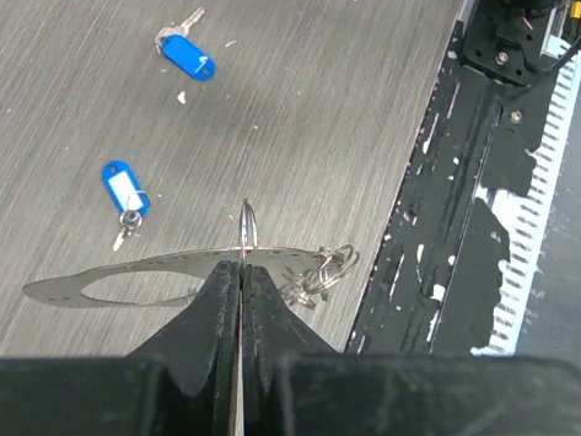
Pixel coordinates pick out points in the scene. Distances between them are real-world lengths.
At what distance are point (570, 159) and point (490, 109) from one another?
0.273 feet

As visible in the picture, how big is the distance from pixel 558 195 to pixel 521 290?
9.4 cm

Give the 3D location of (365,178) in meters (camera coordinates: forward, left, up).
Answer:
(0.438, -0.060, 0.032)

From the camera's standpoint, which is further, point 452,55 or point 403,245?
point 452,55

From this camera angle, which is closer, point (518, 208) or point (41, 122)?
point (41, 122)

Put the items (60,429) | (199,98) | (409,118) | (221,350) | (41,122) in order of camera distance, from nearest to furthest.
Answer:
1. (60,429)
2. (221,350)
3. (41,122)
4. (199,98)
5. (409,118)

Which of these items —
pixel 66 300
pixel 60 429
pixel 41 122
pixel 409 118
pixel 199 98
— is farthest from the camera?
pixel 409 118

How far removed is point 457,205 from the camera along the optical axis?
45.1cm

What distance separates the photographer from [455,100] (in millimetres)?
476

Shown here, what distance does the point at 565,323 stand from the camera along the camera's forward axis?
0.45m

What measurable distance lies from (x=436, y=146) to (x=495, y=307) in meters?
0.14

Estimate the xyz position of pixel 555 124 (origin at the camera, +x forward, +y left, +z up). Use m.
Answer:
(0.493, -0.236, 0.084)

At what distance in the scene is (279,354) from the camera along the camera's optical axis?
0.269 feet

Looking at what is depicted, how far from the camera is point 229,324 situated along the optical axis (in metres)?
0.10

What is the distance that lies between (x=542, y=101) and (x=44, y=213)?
1.429 feet

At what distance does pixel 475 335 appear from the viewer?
425 millimetres

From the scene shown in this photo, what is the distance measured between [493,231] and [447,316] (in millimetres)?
83

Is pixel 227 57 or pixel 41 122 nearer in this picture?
pixel 41 122

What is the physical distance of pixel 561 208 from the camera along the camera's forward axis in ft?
1.55

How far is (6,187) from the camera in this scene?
37.0 cm

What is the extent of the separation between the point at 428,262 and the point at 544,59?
0.23 metres

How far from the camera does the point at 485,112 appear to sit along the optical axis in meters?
0.48

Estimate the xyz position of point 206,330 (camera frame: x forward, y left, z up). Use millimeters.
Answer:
(92, 15, -20)
